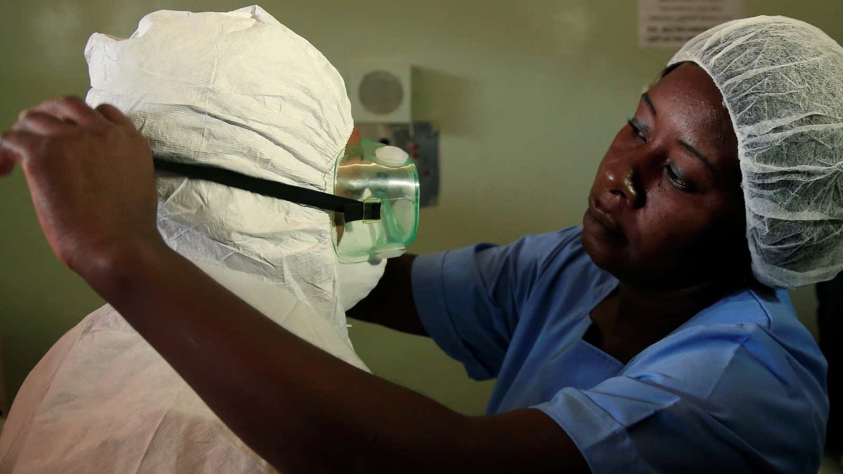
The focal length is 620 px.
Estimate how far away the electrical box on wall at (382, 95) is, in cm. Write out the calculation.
Endpoints: (348, 89), (411, 89)
Physical size ≈ 14.2 cm
Size in the image = 411 - 348 = 63 px
Distance from the camera = focal length * physical size / size in the image = 620 * 14.2 / 63 = 139.7 cm
